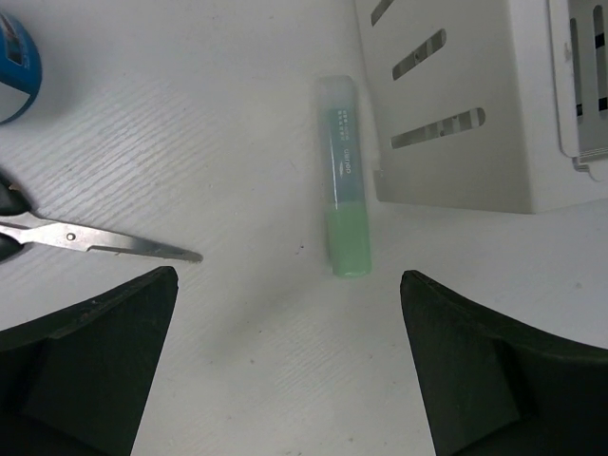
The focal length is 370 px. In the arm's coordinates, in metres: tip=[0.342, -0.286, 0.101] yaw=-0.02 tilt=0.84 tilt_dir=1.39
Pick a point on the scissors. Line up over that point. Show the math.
Scissors: at (22, 228)
Going straight down, the gripper lands at: (268, 254)
Gap right in the picture ~ -0.136 m
Gap up in the picture ~ 0.016 m
Picture right, in the arm's axes = (cos(yaw), sin(yaw)) = (cos(-0.02), sin(-0.02)) = (1.000, -0.020)
Picture up, in the arm's axes = (-sin(yaw), cos(yaw)) = (0.020, 1.000)
Move = gap right * picture right + gap up * picture up = -0.136 * (1.000, -0.020) + 0.016 * (0.020, 1.000) = (-0.136, 0.019) m
New position = tip + move = (0.342, -0.286) + (-0.136, 0.019) = (0.206, -0.267) m
Distance to move = sqrt((-0.136)**2 + 0.019**2) = 0.137 m
Lined up before the move (within 0.02 m)? 0.137 >= 0.02, so no
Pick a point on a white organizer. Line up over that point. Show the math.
White organizer: at (478, 92)
Going straight down, the gripper lands at: (268, 254)
Gap right in the picture ~ 0.058 m
Gap up in the picture ~ 0.064 m
Picture right, in the arm's axes = (cos(yaw), sin(yaw)) = (cos(-0.02), sin(-0.02)) = (1.000, -0.020)
Picture up, in the arm's axes = (-sin(yaw), cos(yaw)) = (0.020, 1.000)
Move = gap right * picture right + gap up * picture up = 0.058 * (1.000, -0.020) + 0.064 * (0.020, 1.000) = (0.059, 0.063) m
New position = tip + move = (0.342, -0.286) + (0.059, 0.063) = (0.401, -0.223) m
Distance to move = sqrt(0.059**2 + 0.063**2) = 0.086 m
Lined up before the move (within 0.02 m)? 0.086 >= 0.02, so no
